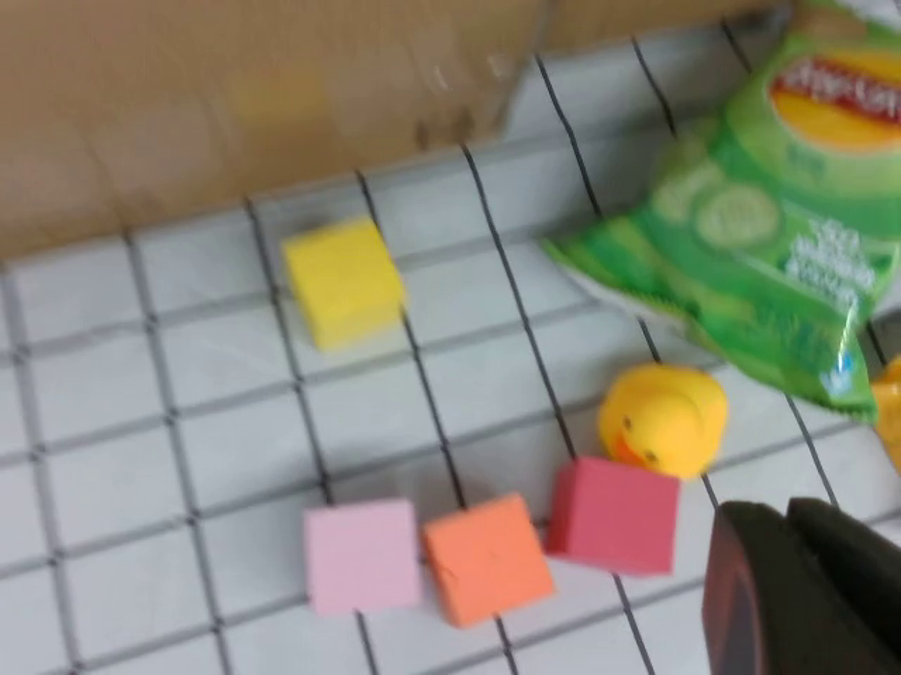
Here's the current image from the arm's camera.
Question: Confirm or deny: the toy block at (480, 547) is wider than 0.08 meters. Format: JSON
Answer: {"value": false}

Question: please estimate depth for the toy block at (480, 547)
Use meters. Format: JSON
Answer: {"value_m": 0.302}

